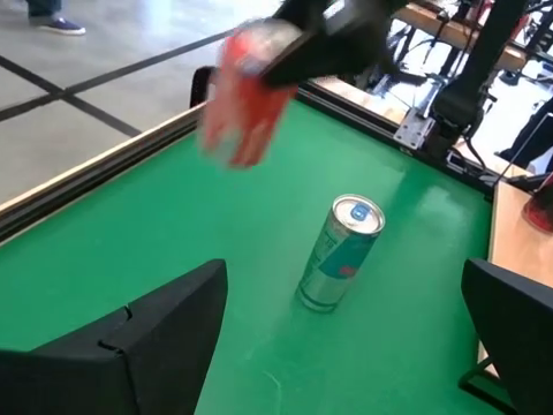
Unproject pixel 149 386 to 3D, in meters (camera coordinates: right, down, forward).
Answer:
(-0.023, 0.032, 0.068)

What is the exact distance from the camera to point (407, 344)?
419 mm

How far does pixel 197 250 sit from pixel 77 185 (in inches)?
6.24

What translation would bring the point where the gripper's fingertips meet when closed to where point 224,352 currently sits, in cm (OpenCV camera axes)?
(-7.1, 12.2, 26.3)

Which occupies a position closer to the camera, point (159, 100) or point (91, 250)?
point (91, 250)

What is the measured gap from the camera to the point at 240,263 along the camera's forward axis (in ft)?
1.490

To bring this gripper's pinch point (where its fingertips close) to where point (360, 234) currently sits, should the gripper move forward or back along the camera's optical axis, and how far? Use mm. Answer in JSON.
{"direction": "forward", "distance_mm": 224}

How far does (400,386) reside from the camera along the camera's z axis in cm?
37.9

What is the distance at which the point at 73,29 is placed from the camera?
7.667ft

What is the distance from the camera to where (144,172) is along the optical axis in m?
0.527

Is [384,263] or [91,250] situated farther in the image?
[384,263]

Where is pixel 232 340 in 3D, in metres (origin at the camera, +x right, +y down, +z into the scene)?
(-0.044, 0.135, 0.382)

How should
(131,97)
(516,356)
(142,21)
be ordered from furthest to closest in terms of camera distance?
(142,21) → (131,97) → (516,356)

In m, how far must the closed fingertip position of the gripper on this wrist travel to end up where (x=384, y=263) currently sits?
0.420

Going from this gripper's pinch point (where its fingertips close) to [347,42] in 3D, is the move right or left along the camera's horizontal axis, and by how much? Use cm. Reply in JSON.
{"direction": "right", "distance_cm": 3.0}

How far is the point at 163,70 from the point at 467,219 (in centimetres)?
208.7

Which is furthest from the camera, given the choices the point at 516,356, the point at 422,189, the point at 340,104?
the point at 340,104

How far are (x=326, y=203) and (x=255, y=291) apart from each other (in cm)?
19.7

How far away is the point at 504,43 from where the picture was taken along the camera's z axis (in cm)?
52.6

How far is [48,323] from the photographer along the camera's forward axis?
35.6cm

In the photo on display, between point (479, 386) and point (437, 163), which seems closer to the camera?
point (479, 386)

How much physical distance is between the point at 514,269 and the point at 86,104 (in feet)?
6.248

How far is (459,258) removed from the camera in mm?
542

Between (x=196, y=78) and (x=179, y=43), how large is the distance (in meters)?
2.151

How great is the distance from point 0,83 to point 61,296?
6.145 feet

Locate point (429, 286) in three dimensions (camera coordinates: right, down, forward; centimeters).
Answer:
(20.8, 10.8, 48.9)

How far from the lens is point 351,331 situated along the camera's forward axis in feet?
1.368
